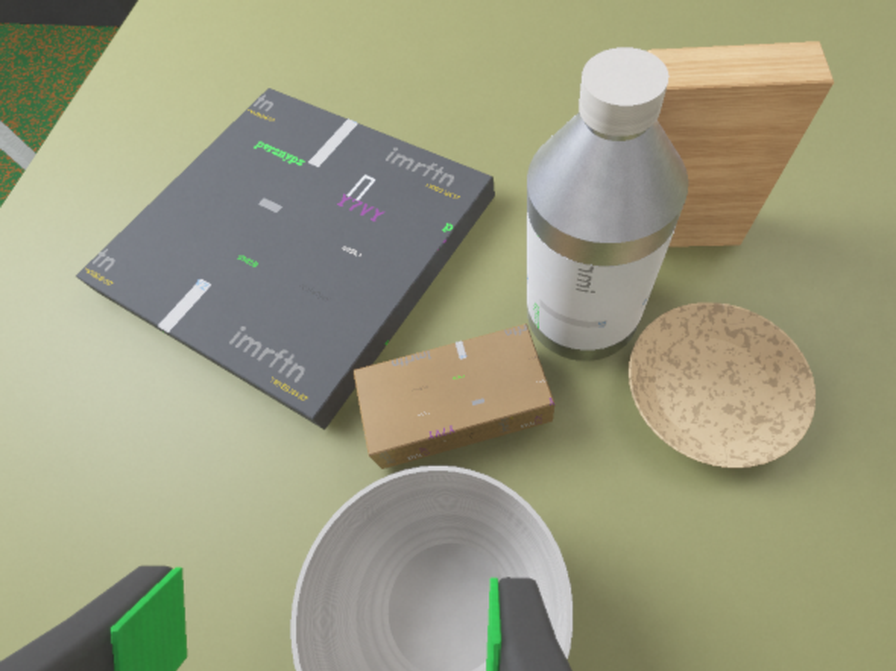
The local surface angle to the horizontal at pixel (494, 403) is 0°.
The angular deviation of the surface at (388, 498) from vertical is 13°.
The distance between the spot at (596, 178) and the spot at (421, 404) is 14.4 cm.
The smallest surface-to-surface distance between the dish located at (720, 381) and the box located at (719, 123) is 5.2 cm.
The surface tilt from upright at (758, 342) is 53°.
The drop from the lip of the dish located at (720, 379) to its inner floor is 1.3 cm.
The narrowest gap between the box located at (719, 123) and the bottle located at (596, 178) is 1.8 cm.
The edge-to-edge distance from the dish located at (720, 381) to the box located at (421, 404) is 4.4 cm.
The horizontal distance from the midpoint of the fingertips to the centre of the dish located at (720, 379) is 19.2 cm.
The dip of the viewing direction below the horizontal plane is 61°.
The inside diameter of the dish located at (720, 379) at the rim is 9.6 cm.
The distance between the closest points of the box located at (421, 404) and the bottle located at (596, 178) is 0.8 cm.
